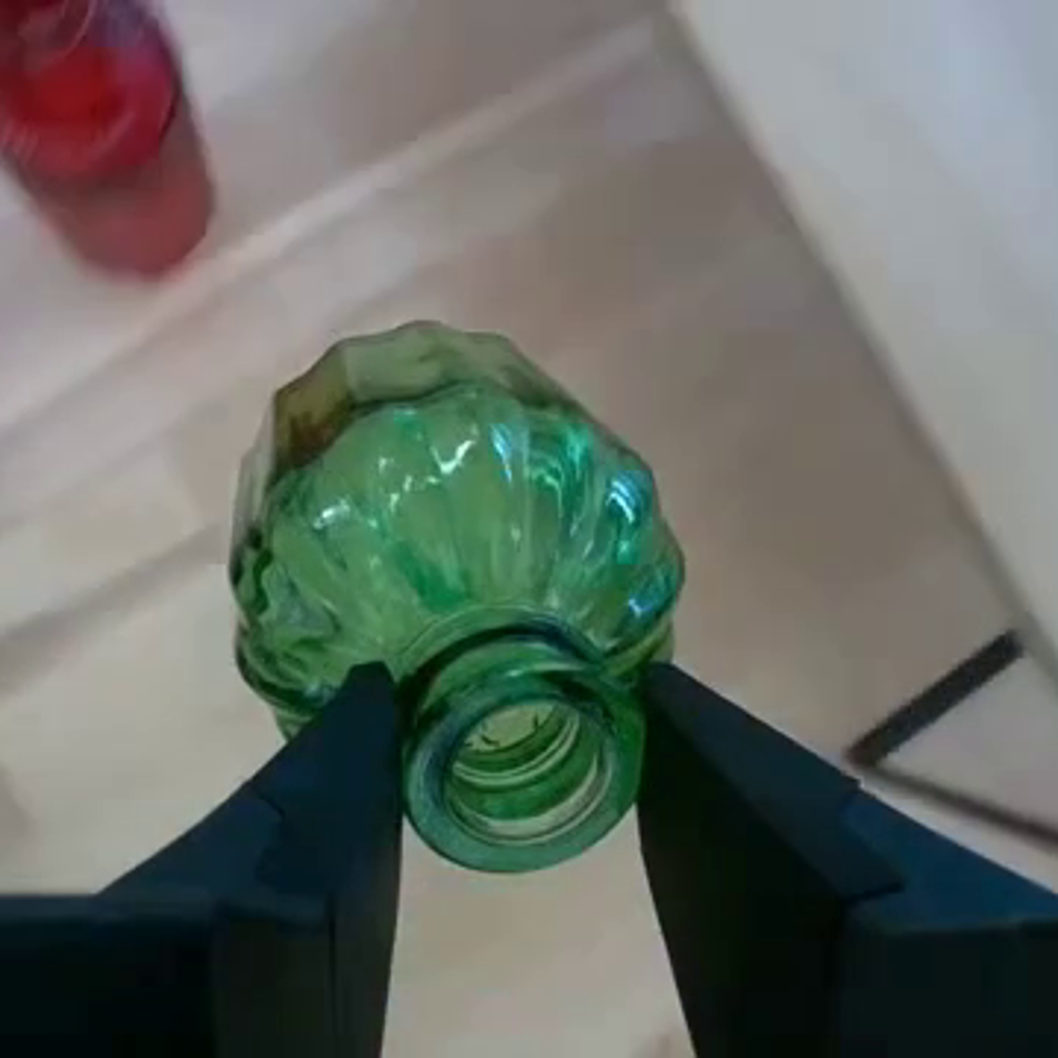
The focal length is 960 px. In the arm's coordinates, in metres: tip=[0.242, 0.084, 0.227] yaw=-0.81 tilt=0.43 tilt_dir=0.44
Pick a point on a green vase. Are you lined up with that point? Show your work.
Green vase: at (459, 556)
Spot straight below the gripper: (513, 704)
Offset right in the picture ≈ -0.007 m
Offset up in the picture ≈ 0.017 m
Picture right, in the arm's axes = (cos(yaw), sin(yaw)) = (cos(-0.81), sin(-0.81)) = (0.689, -0.724)
Picture up, in the arm's axes = (-sin(yaw), cos(yaw)) = (0.724, 0.689)
Move = offset right * picture right + offset up * picture up = -0.007 * (0.689, -0.724) + 0.017 * (0.724, 0.689) = (0.007, 0.017) m
Goal = tip + move = (0.242, 0.084) + (0.007, 0.017) = (0.249, 0.101) m
Length of the move = sqrt(0.007^2 + 0.017^2) = 0.018 m
Lined up (within 0.02 m)? 0.018 < 0.02, so yes
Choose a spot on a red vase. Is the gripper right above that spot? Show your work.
Red vase: at (74, 92)
Spot straight below the gripper: (513, 704)
Offset right in the picture ≈ -0.080 m
Offset up in the picture ≈ 0.137 m
Picture right, in the arm's axes = (cos(yaw), sin(yaw)) = (cos(-0.81), sin(-0.81)) = (0.689, -0.724)
Picture up, in the arm's axes = (-sin(yaw), cos(yaw)) = (0.724, 0.689)
Move = offset right * picture right + offset up * picture up = -0.080 * (0.689, -0.724) + 0.137 * (0.724, 0.689) = (0.044, 0.152) m
Goal = tip + move = (0.242, 0.084) + (0.044, 0.152) = (0.286, 0.236) m
Length of the move = sqrt(0.044^2 + 0.152^2) = 0.158 m
Lined up (within 0.02 m)? 0.158 >= 0.02, so no
